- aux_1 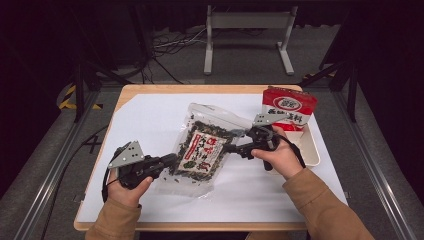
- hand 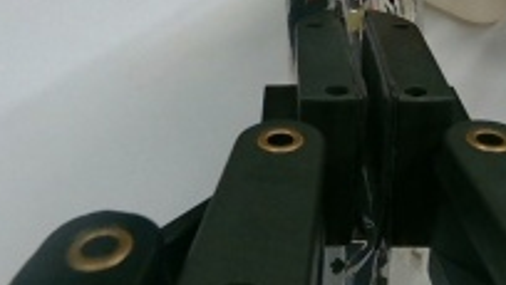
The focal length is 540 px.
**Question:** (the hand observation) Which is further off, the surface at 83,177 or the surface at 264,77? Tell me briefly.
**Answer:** The surface at 264,77 is the more distant one.

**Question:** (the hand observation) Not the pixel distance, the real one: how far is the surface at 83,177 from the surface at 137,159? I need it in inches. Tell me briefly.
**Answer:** Approximately 1.0 inches.

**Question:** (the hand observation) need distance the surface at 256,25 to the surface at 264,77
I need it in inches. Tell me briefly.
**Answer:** It comes to 2.1 inches.

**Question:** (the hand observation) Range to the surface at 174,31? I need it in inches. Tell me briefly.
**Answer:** Close to 14.0 inches.

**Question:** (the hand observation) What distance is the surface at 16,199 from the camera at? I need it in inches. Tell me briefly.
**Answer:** It's 10.4 inches away.

